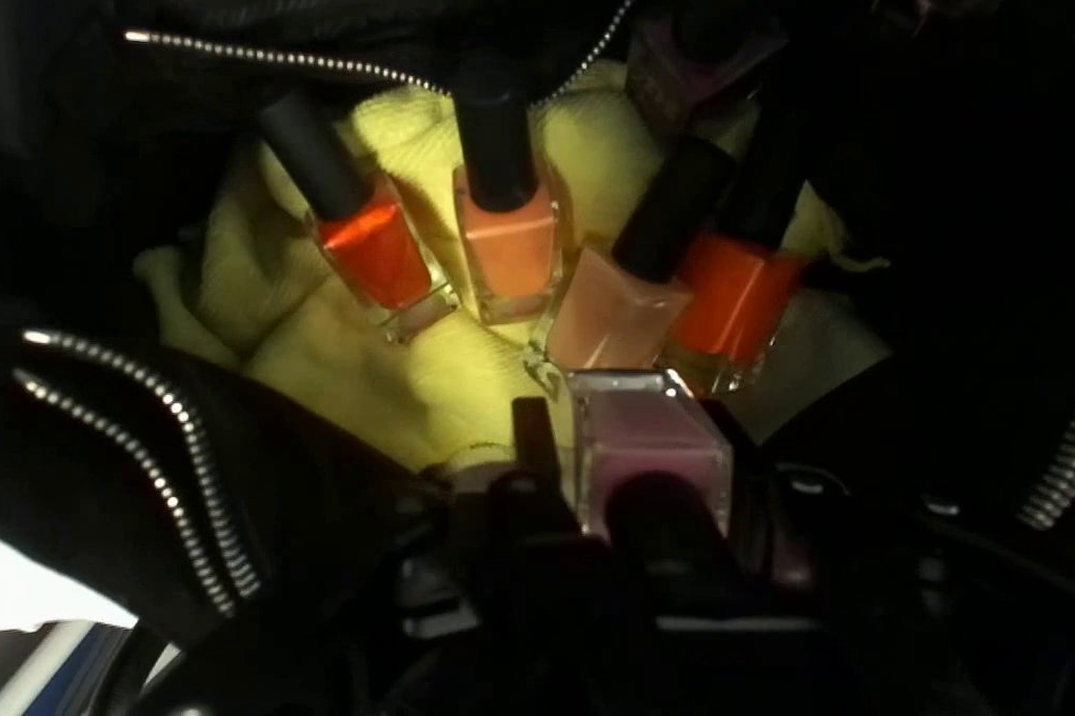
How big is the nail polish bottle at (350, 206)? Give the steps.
Actual span ≈ 7.8 cm
Endpoints: (284, 92), (423, 330)
Span in pixels = √((423 − 284)² + (330 − 92)²) = 276 px
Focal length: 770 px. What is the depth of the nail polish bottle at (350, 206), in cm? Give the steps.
Distance = focal length × actual span ÷ span in pixels = 770 × 7.8 ÷ 276 = 21.8 cm
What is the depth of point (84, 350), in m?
0.137
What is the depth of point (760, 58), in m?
0.179
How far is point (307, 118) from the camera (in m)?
0.191
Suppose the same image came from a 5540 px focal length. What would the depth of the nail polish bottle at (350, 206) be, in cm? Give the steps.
Distance = focal length × actual span ÷ span in pixels = 5540 × 7.8 ÷ 276 = 156.6 cm
